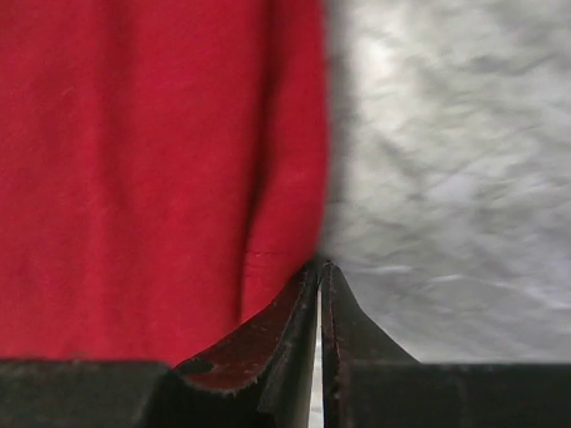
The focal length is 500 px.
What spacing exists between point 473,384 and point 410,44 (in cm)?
9.2

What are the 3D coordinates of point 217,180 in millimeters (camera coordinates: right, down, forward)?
(-16, -8, 121)

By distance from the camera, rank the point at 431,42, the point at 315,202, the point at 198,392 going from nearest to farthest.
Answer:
the point at 198,392 → the point at 431,42 → the point at 315,202

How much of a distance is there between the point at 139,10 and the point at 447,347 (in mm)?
126

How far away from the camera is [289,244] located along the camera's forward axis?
0.430 ft

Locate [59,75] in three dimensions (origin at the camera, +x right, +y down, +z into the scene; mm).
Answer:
(-52, -32, 120)

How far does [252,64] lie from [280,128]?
0.017 metres

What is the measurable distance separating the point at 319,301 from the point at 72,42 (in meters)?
0.083

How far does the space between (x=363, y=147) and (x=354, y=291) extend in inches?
1.88

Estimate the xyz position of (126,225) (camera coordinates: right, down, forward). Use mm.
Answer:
(-41, 3, 132)

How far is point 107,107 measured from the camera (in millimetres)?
121

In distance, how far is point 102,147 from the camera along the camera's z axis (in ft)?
0.411

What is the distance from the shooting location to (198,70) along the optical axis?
0.112 m

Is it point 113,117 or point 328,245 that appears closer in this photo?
point 113,117

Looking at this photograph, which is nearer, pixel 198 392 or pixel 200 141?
pixel 198 392

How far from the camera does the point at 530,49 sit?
0.333ft

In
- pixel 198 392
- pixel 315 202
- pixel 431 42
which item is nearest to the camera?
pixel 198 392

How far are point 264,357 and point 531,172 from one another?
0.079 m

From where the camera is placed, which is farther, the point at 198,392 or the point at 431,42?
the point at 431,42

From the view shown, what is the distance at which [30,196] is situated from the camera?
0.444 feet

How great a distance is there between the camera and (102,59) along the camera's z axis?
116 millimetres

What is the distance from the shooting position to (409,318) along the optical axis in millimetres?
149

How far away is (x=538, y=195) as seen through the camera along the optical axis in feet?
0.385
